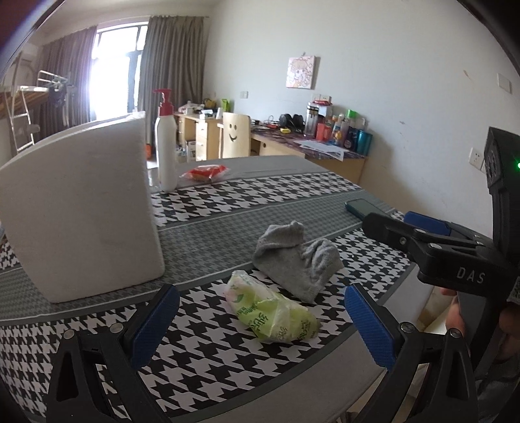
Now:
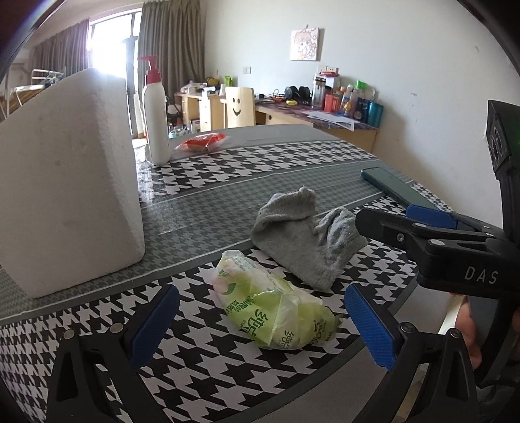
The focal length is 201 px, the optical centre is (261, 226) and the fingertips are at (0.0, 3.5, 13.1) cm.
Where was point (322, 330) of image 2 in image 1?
[307, 329]
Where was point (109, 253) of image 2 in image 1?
[137, 268]
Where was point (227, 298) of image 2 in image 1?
[236, 305]
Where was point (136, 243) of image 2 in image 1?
[160, 261]
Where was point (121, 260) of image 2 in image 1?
[144, 275]
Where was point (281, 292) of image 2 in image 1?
[277, 300]
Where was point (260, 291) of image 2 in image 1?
[262, 299]
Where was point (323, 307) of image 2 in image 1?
[308, 312]
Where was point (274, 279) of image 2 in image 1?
[272, 292]
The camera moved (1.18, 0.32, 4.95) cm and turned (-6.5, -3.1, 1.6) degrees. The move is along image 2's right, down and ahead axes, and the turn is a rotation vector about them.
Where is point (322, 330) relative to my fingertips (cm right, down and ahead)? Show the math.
Match in image 1: (307, 329)
Lens distortion: significant, but it mostly cancels in the depth
With the camera's turn undone = (307, 329) rotated by (6.5, 3.1, -1.6) degrees = (318, 301)
Disparity in y = 301 - 330 = -29 px
Pixels from centre = 301 - 226 = 75 px
Depth = (focal length * move down - pixels from centre * move ahead) / disparity = (201 * 0.32 - 75 * 4.95) / (-29) = (64.32 - 371.25) / (-29) = -306.93 / (-29) = 10.6 cm
Right of the camera: about 3.7 cm
Down from the camera: about 6.3 cm
Offset = (right, down, depth) - fingertips = (3.7, 6.3, 10.6) - (0.0, 3.5, 13.1) = (3.7, 2.8, -2.5) cm
Between the fingers? no
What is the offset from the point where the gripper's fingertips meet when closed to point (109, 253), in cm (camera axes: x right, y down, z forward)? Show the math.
Match in image 1: (137, 268)
Lens distortion: too large to triangulate
Depth by eye: about 12.9 cm
Right of the camera: about -12.5 cm
Down from the camera: about 2.2 cm
Offset = (right, down, depth) - fingertips = (-12.5, 2.2, 12.9) - (0.0, 3.5, 13.1) = (-12.5, -1.3, -0.2) cm
Between the fingers? no
